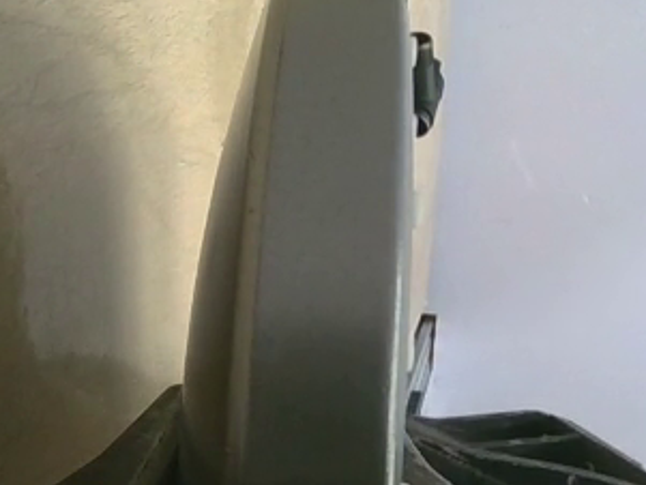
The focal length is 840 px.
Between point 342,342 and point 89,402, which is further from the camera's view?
point 89,402

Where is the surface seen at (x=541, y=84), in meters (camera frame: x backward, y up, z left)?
(-0.944, 0.176, -0.245)

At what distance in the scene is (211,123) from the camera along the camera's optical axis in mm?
214

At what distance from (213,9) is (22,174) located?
92mm

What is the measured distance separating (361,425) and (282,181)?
24 millimetres

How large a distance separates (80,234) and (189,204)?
54mm

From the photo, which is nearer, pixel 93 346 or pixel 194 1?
pixel 93 346

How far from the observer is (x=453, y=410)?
1.048 meters

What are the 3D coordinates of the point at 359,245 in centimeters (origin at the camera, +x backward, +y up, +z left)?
(-7.7, 0.0, -0.3)

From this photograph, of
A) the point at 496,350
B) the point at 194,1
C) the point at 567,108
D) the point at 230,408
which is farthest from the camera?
the point at 496,350

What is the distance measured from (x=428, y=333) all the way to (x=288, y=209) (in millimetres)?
908

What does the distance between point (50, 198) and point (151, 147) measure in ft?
0.137

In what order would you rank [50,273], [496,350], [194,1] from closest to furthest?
[50,273] < [194,1] < [496,350]

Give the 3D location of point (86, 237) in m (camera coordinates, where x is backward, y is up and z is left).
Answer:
(-0.154, 0.001, 0.043)

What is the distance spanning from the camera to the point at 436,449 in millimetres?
284

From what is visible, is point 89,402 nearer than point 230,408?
No

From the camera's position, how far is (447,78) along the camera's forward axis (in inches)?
37.86

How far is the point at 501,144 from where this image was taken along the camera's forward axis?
3.170ft

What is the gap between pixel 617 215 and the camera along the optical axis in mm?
955

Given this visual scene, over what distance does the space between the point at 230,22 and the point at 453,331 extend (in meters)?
0.845

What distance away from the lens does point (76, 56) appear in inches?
5.71

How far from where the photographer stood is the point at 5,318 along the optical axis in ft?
0.427

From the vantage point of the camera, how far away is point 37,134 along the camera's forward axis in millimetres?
134
